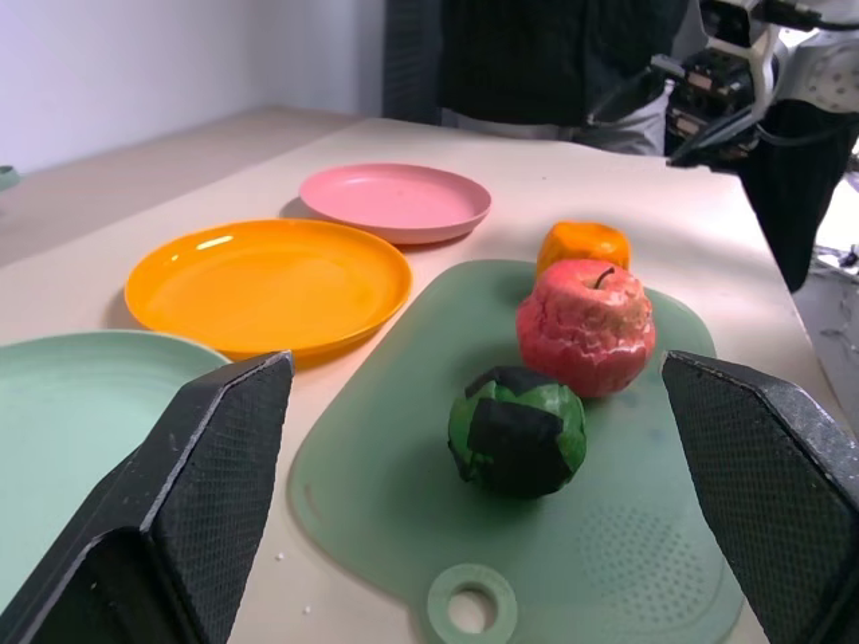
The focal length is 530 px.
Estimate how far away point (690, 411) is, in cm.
8.7
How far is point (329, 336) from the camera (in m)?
0.35
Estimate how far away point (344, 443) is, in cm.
26.7
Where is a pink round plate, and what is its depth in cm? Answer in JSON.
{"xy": [407, 204], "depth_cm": 56.1}
